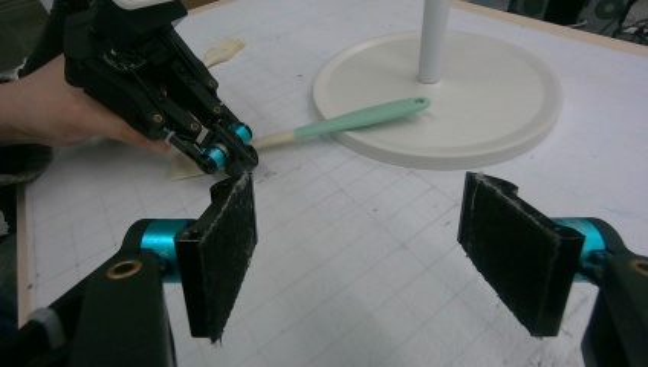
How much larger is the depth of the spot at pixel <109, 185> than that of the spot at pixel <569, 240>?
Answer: 19.2 centimetres.
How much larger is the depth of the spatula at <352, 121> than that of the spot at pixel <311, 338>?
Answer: 8.5 centimetres.
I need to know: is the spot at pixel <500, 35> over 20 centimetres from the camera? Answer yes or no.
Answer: Yes.
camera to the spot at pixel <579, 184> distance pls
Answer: 20.7 centimetres.
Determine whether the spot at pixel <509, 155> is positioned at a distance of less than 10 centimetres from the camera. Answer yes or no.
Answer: No.
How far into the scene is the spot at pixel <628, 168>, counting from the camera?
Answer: 21.1 centimetres.
